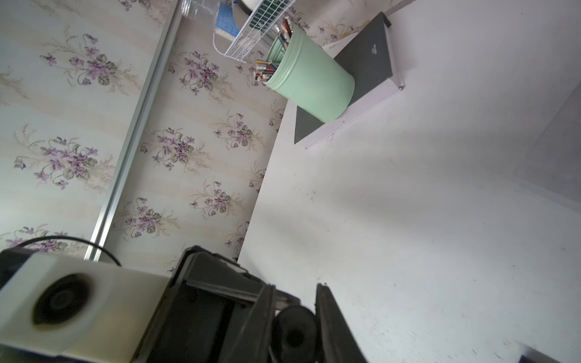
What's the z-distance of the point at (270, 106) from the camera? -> 76.6 cm.
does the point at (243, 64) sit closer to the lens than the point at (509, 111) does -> Nope.
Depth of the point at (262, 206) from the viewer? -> 67.8 cm.
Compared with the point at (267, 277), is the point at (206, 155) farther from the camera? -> Yep.
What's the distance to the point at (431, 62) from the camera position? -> 33.8 cm.
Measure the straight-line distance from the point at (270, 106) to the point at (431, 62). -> 53.7 cm.
